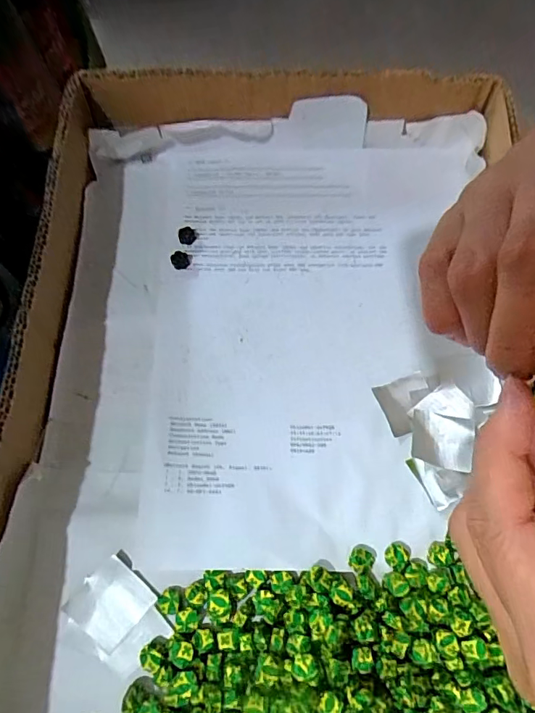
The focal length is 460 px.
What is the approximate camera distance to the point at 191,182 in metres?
0.363

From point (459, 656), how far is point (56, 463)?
0.240 m

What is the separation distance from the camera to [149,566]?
0.230m

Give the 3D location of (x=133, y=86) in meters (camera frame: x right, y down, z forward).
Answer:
(-0.091, -0.179, 0.335)

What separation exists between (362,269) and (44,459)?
235 mm

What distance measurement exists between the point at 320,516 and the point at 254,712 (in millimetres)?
99

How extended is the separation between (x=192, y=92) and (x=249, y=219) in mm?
90

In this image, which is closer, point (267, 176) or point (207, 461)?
point (207, 461)

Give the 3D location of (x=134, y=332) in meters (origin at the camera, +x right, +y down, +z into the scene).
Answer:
(-0.087, -0.014, 0.304)

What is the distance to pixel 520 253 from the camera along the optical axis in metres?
0.132

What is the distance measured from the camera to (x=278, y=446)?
0.273 metres

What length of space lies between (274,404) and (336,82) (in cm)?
22.0

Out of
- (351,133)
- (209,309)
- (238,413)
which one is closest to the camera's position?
(238,413)

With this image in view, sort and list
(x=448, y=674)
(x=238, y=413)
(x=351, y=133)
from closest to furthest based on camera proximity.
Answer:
(x=448, y=674) → (x=238, y=413) → (x=351, y=133)

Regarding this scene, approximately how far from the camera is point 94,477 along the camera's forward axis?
0.865 ft

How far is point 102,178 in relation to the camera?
348 millimetres

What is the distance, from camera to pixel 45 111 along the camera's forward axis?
544 millimetres

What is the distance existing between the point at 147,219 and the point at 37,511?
0.684ft

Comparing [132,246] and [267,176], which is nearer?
[132,246]

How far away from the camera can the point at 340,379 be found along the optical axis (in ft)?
0.965

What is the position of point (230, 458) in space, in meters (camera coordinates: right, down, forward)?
(-0.023, 0.061, 0.268)

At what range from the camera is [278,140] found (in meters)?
0.360
